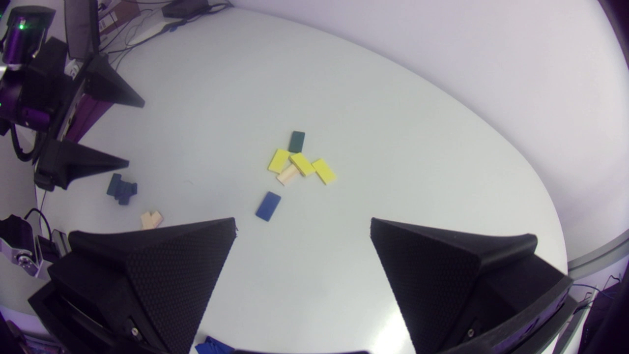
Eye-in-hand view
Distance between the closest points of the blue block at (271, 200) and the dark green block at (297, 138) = 3.1 inches
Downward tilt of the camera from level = 63 degrees
